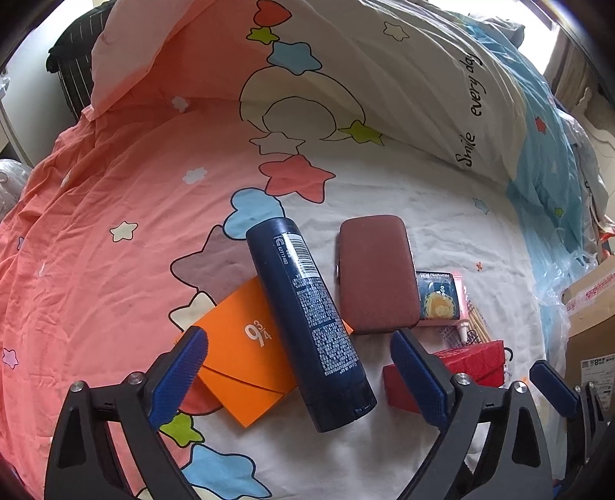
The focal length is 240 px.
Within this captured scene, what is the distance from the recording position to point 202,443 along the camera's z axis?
12.7cm

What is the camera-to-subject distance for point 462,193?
0.28 metres

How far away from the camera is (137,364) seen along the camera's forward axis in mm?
146

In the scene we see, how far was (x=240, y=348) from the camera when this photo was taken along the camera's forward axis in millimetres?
145

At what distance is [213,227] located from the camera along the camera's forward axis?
8.27 inches

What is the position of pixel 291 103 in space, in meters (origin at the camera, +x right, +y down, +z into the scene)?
(-0.010, -0.236, 0.292)

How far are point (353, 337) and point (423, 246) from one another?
4.98 inches

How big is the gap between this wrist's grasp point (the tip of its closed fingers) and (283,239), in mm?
53

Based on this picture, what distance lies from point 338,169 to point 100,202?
0.30 m

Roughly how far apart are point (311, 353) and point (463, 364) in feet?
0.30

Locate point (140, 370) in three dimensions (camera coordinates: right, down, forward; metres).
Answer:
(-0.127, 0.086, 0.145)

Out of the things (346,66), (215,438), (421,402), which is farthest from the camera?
(346,66)

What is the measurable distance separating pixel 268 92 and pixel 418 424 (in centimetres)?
42.5

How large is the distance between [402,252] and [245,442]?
0.19 metres

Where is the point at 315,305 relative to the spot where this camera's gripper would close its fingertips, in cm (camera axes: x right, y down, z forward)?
(1.0, -1.1, 0.1)

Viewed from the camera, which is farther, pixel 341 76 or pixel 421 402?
pixel 341 76

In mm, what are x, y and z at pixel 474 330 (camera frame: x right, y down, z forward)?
(170, 65, 175)

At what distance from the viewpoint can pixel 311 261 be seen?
0.15 metres

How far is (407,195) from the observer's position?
25.7cm

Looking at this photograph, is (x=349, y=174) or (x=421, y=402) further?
(x=349, y=174)

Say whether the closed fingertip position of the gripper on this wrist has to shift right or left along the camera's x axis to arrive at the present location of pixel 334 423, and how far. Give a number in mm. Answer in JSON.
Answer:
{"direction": "right", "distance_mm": 20}

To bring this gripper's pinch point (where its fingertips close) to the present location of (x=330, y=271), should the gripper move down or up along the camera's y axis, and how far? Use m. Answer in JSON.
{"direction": "up", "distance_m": 0.028}

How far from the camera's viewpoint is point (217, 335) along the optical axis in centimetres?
14.7

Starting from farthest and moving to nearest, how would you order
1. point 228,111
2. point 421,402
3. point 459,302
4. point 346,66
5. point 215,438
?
point 228,111, point 346,66, point 459,302, point 215,438, point 421,402

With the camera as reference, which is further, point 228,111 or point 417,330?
point 228,111

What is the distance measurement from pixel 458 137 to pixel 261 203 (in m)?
0.30

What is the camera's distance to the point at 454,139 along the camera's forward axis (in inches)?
10.12
